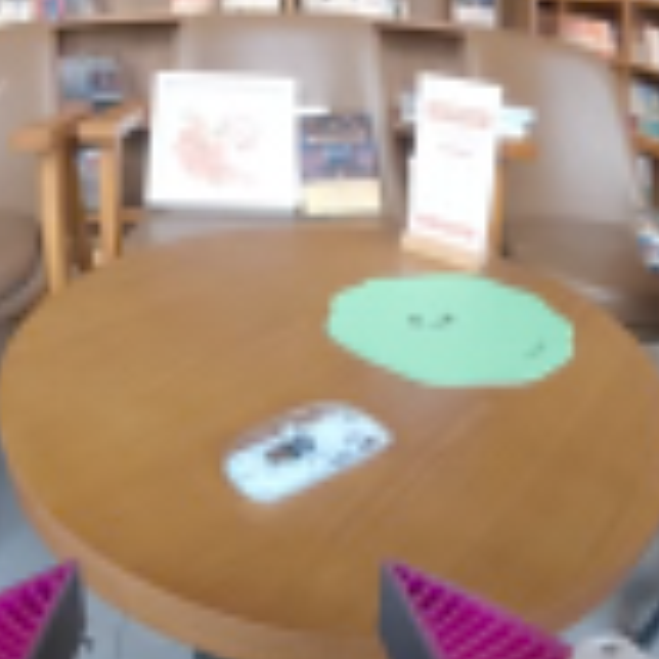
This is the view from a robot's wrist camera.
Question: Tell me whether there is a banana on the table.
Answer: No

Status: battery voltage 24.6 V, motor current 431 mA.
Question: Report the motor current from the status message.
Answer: 431 mA

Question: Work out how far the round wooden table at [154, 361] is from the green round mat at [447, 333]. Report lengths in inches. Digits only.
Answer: 10.7

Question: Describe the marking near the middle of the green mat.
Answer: A simple smiley face

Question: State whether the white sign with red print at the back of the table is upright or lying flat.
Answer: Upright

